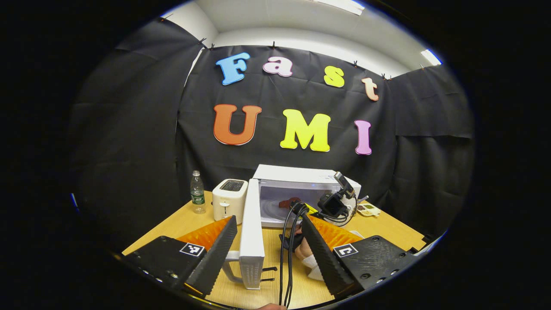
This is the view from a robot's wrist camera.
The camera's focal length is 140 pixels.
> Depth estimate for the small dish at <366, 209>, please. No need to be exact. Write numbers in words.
sixty-one centimetres
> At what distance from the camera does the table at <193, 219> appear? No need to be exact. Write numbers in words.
forty-four centimetres
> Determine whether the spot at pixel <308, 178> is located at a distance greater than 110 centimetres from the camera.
no
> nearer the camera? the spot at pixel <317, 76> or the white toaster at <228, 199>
the white toaster at <228, 199>
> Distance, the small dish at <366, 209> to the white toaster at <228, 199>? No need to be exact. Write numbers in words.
seventy-four centimetres
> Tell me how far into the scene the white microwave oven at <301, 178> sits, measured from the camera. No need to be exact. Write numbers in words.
forty-seven centimetres
